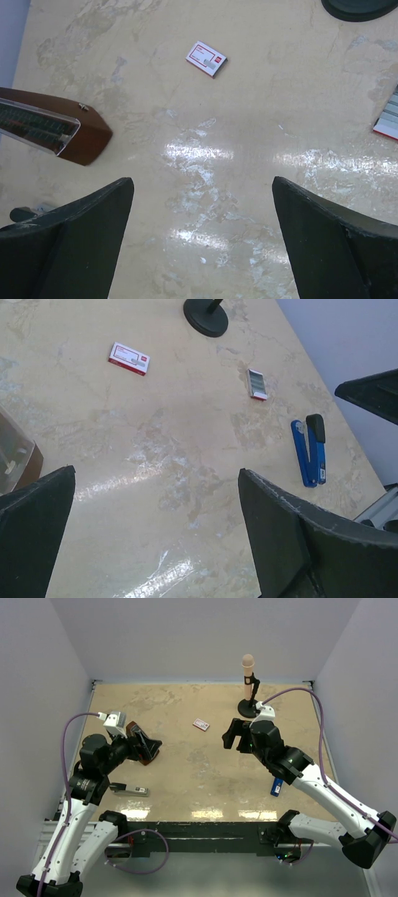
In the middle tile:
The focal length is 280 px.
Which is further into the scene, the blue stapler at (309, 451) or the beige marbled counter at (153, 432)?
the blue stapler
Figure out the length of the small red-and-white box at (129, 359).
7 centimeters
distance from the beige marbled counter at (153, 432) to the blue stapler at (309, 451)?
34 centimeters
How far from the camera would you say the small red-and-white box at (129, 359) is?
49 centimeters
